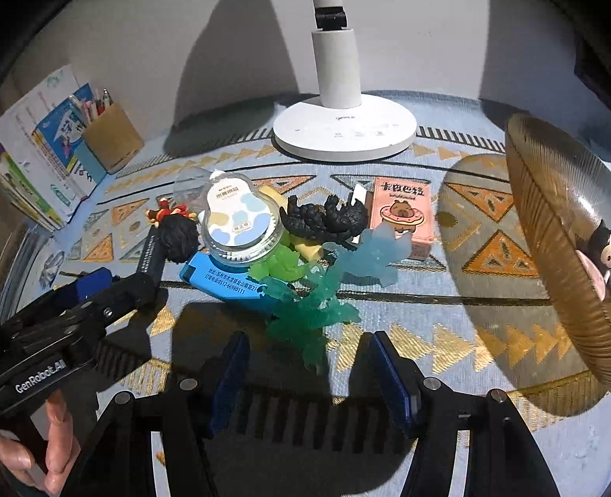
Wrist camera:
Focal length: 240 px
The spot at x=270, y=192 appears at a camera distance of 18.4 centimetres.
Ranking the spot at x=374, y=341 and the spot at x=158, y=175 by depth, the farther comes out as the spot at x=158, y=175.
From the viewpoint of this photo, the spot at x=195, y=262 is 15.5 centimetres away.
